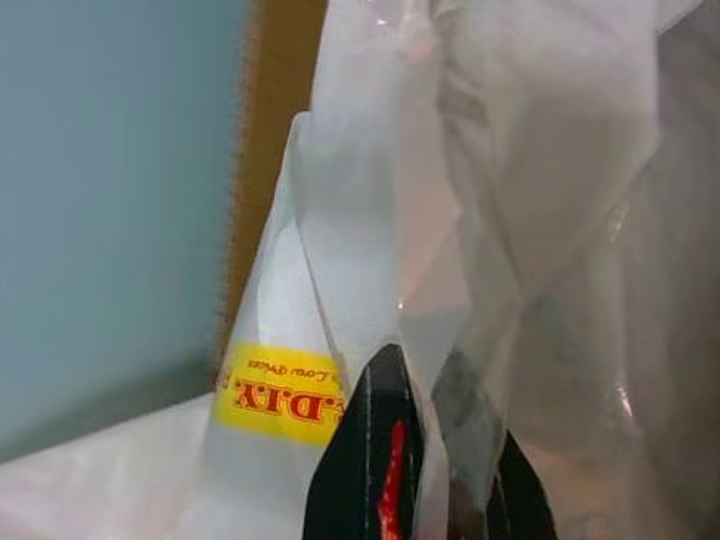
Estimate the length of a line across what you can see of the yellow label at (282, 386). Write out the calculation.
True size ≈ 1.7 cm
Edge pixels: (272, 435), (291, 350)
Apparent size = sqrt((291 - 272)^2 + (435 - 350)^2) = 87 px
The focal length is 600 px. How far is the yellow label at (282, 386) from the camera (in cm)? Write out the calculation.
Depth = focal length * true size / apparent size = 600 * 1.7 / 87 = 11.7 cm
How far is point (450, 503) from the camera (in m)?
0.070
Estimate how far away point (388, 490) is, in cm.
6.8
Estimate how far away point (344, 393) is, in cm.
11.3
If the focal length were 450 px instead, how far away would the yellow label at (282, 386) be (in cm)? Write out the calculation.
Depth = focal length * true size / apparent size = 450 * 1.7 / 87 = 8.8 cm
